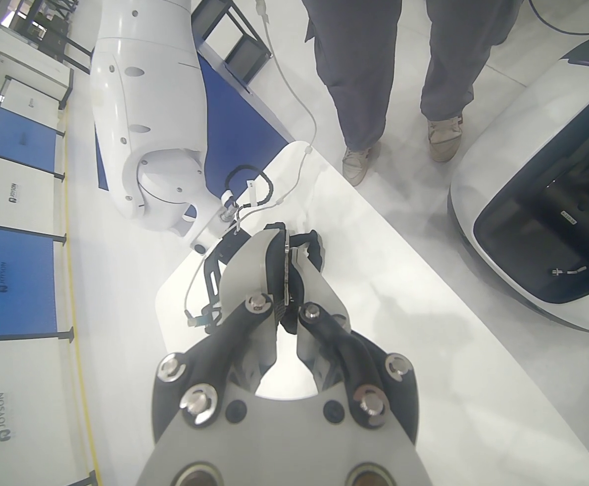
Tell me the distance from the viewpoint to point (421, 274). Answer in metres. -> Estimated at 0.332 metres.
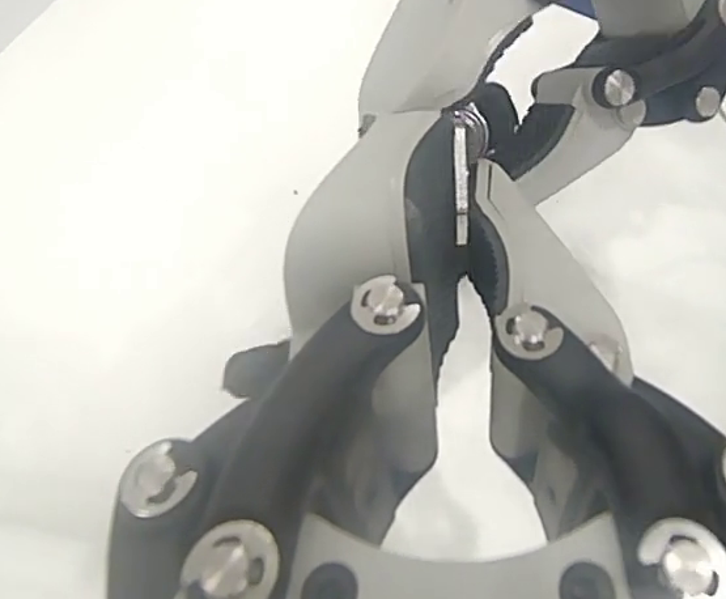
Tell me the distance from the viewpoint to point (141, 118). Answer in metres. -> Estimated at 0.449 metres.
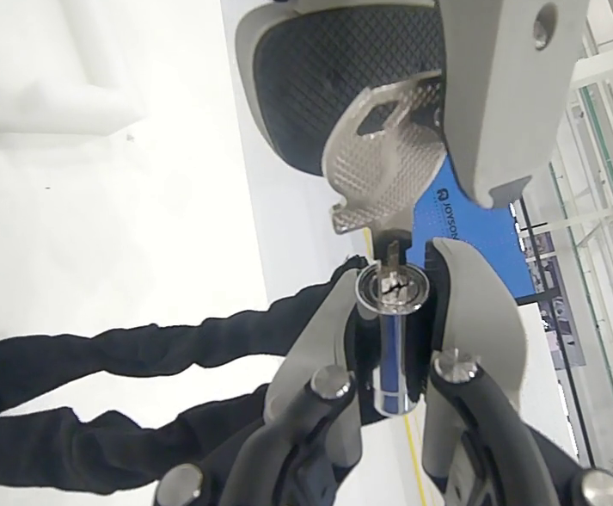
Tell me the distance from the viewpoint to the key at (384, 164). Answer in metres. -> Estimated at 0.097 metres.
